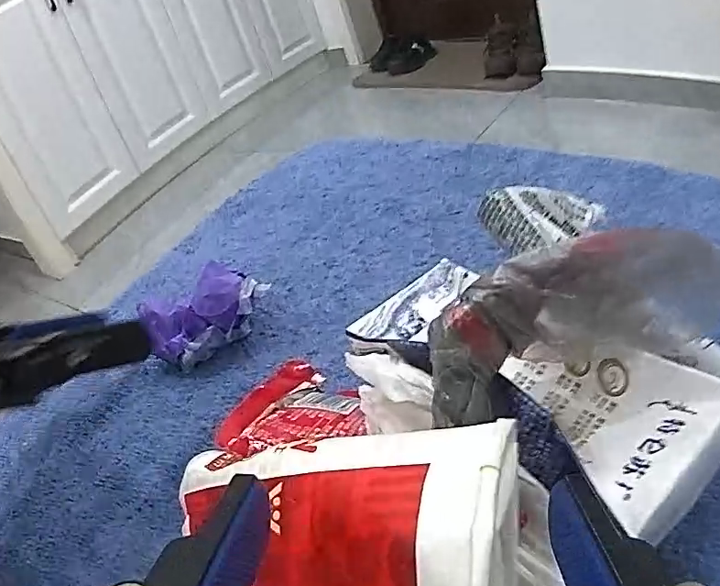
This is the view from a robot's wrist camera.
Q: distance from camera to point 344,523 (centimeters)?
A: Approx. 11.6 centimeters.
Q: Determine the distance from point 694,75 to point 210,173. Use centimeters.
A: Approx. 152.5 centimeters.
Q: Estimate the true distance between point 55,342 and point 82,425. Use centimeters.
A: Approx. 10.5 centimeters.
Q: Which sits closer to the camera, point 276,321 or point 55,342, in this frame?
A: Point 55,342.
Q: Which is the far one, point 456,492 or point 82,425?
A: Point 82,425.
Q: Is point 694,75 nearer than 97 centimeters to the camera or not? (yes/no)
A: No.
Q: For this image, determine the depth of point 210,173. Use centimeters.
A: Approx. 184.5 centimeters.
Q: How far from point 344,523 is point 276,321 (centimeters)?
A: Approx. 17.7 centimeters.
